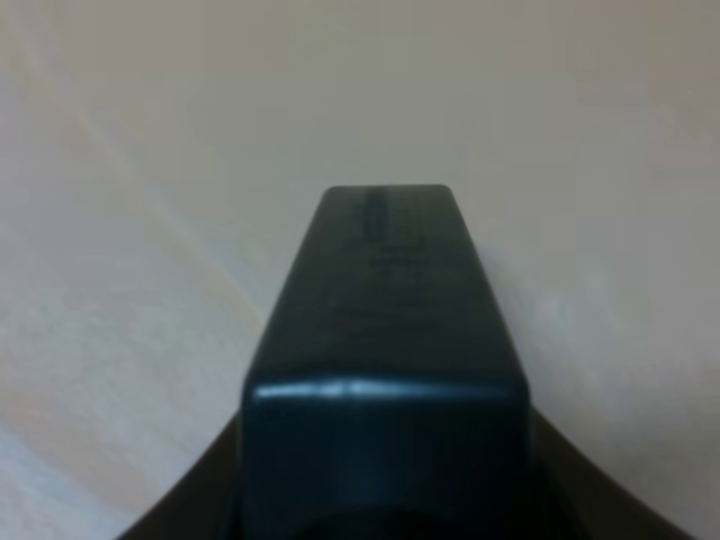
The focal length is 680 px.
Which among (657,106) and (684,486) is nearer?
(657,106)

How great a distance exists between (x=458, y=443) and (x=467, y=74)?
6.73 inches

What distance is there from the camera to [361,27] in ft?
0.725

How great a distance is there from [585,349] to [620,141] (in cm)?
7.3

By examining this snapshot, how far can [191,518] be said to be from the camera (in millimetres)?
82

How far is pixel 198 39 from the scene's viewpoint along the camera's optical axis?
223mm

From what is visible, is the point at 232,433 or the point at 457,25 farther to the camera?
the point at 457,25

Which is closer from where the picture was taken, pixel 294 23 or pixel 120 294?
pixel 294 23

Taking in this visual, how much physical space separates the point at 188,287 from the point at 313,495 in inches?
6.94

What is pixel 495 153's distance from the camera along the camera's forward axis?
229 millimetres

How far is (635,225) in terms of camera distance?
234 mm

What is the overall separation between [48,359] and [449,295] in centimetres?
20.2

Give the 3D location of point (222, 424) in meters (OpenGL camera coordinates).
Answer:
(-0.052, -0.057, -0.256)

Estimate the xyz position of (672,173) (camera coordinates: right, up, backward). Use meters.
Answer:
(0.103, 0.032, -0.230)

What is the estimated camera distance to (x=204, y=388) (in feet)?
0.829

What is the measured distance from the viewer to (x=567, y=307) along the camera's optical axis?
0.793ft

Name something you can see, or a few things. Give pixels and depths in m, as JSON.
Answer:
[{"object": "bottle", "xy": [384, 349], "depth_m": 0.081}]

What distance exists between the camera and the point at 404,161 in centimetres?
23.1
